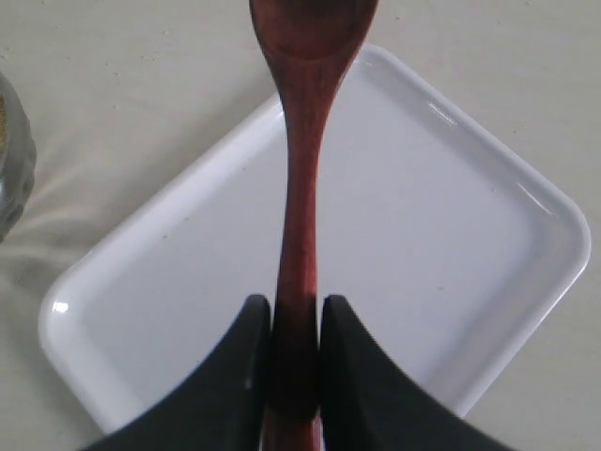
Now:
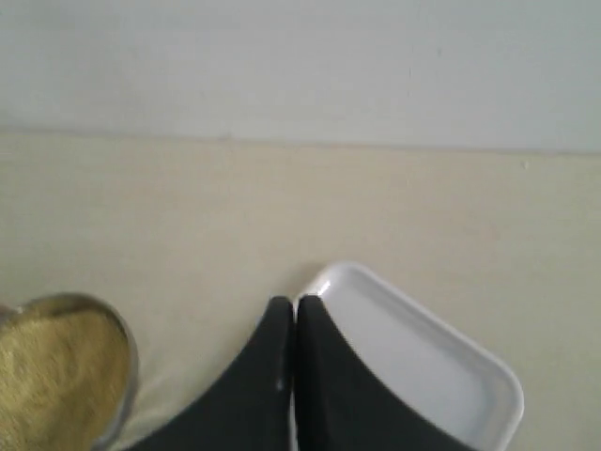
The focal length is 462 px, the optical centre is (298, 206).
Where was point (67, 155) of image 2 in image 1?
out of view
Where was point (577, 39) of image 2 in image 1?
out of view
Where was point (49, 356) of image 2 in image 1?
out of view
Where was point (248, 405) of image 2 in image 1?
on the gripper
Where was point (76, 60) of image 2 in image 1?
out of view
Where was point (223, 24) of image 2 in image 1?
out of view
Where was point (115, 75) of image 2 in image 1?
out of view
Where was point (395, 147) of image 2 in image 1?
out of view
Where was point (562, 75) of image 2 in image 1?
out of view
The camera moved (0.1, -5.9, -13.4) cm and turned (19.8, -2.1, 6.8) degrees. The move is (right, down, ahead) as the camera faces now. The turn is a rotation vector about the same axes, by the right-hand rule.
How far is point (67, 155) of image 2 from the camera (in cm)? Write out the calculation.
In image 1: out of view, so can't triangulate
Estimated depth ≈ 57.2 cm
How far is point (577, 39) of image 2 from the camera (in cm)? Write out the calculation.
In image 1: out of view, so can't triangulate
Estimated depth ≈ 40.8 cm
